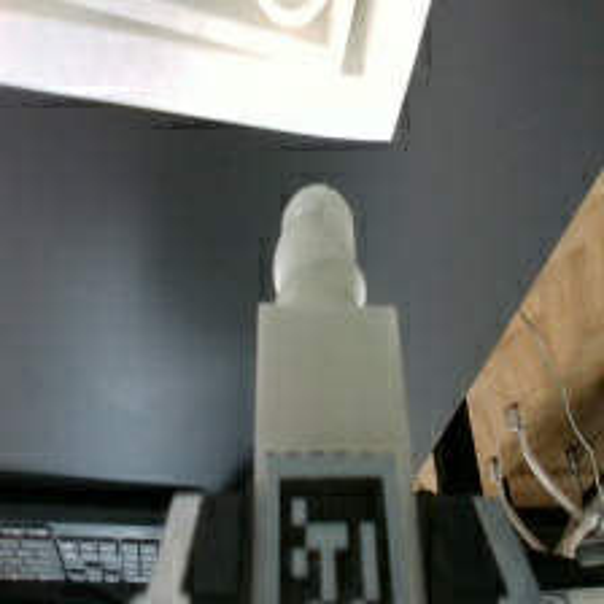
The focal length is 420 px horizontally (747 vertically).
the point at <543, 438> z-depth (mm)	2427
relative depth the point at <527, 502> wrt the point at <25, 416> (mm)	2300
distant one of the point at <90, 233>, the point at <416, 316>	point at <416, 316>
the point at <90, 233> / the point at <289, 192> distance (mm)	118
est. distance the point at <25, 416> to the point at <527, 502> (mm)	2872
